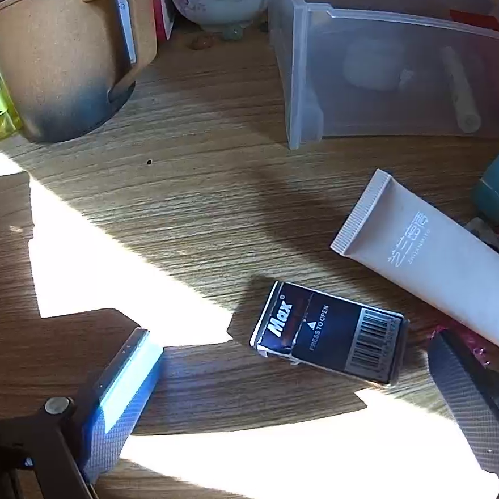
Q1. Work out how long the dark Max box @ (330, 336) is. No need to be exact.
A1. It comes to about 2 in.

Q2. Tell me how far into the scene the dark Max box @ (330, 336) sits, measured from the camera. No need to be exact.
A2. Approximately 5 in.

